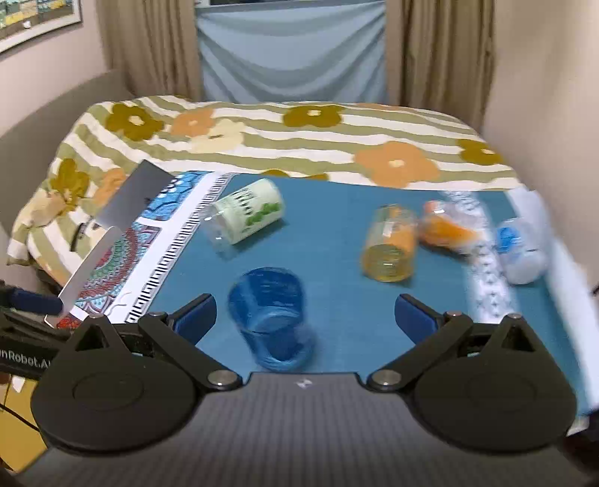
Query: After the blue cup at (271,317) and the crumpled orange cup at (446,223) trade places, the blue cup at (271,317) ends up on which side of where it started in the image, left or right?
Result: Right
Query: Which way would you flick the crumpled orange cup at (446,223), left or right from the camera's view, to shrink its gap to the blue cup at (271,317)?
Result: Left
Query: Which side of the green-and-white cup at (243,215), right or left in the camera view, faces away from the white-and-blue cup at (520,247)?
Result: Left
Query: If the camera image is displayed rotated a half-turn, which side, left or right, would the green-and-white cup at (243,215) be on relative to the white-and-blue cup at (520,247)?
Result: Right
